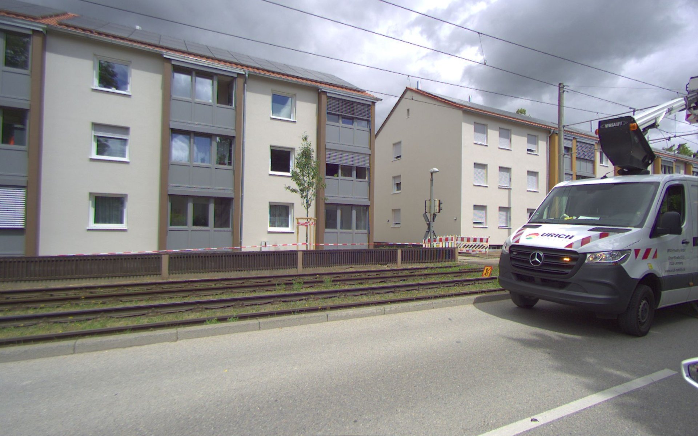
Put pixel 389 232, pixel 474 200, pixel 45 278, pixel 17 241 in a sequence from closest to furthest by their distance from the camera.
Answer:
pixel 45 278 < pixel 17 241 < pixel 474 200 < pixel 389 232

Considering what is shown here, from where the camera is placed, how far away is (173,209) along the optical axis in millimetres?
16288

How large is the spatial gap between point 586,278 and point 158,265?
9956 millimetres

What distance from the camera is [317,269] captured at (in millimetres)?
11141

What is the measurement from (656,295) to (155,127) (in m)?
16.6

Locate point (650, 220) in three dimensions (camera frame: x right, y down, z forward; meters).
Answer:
(4.01, 0.00, 4.80)

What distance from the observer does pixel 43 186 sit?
1317 centimetres

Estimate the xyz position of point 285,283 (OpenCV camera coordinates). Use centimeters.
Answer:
(-168, 153, 912)

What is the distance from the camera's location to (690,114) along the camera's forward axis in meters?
9.87

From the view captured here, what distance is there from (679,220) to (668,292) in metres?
1.10

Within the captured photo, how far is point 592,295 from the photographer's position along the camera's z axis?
4.72 meters

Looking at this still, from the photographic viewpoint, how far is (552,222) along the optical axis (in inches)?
226

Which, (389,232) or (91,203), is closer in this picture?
(91,203)

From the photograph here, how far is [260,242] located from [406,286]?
9.46 m

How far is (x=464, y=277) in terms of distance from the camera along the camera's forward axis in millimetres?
10032

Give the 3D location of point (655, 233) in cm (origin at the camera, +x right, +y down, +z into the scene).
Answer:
(428, 17, 504)

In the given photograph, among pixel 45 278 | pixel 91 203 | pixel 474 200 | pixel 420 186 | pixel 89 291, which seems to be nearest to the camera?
pixel 89 291

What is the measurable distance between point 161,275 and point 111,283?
138 cm

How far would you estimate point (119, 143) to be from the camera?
48.3 ft

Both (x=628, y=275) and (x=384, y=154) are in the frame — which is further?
(x=384, y=154)

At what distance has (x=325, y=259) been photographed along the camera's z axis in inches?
488

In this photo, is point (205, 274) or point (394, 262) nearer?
point (205, 274)

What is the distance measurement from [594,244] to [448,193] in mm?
19291
